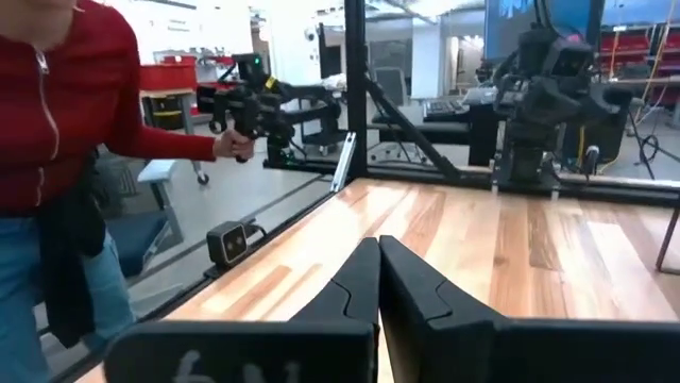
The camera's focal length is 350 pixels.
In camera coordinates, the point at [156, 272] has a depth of 205 cm.
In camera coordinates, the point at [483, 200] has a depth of 68 cm.
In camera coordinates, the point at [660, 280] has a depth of 41 cm.
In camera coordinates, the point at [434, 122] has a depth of 129 cm.
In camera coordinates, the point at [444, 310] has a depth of 6 cm.
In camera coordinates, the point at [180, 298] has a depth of 42 cm.
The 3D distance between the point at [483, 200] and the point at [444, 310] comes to 67 cm.
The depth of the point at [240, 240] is 49 cm.
